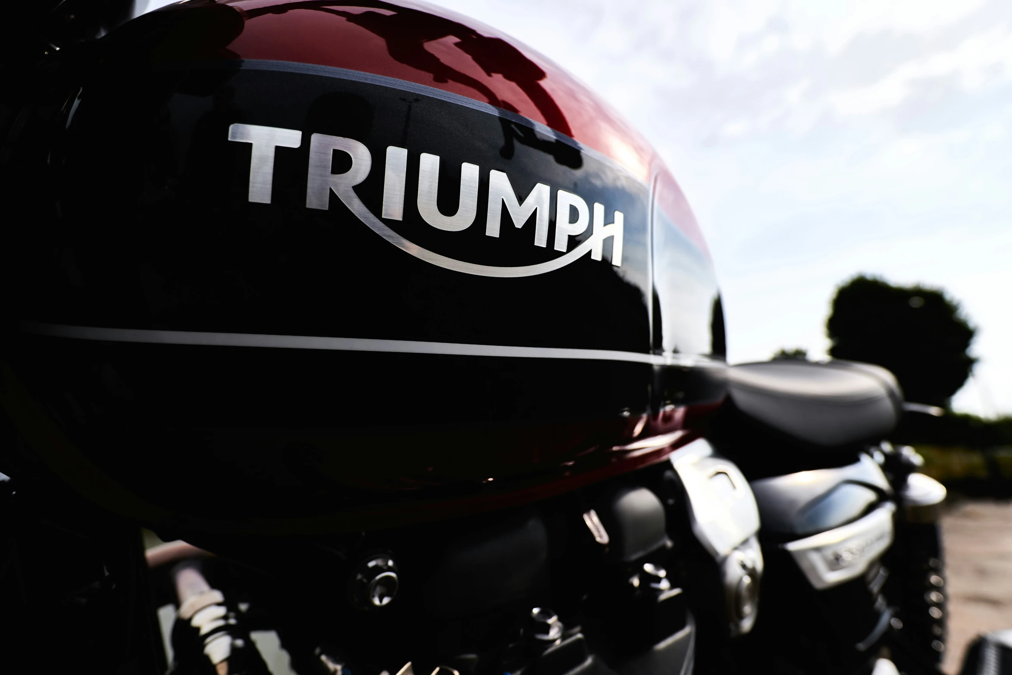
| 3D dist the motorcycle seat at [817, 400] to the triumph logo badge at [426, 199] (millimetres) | 497 |
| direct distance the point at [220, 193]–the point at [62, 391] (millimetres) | 98 |
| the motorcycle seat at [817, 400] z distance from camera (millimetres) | 674 |
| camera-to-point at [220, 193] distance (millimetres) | 288 |
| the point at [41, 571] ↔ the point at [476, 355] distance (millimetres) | 217 |
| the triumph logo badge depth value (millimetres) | 315 |
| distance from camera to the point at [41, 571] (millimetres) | 326 |
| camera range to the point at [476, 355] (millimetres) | 327 |
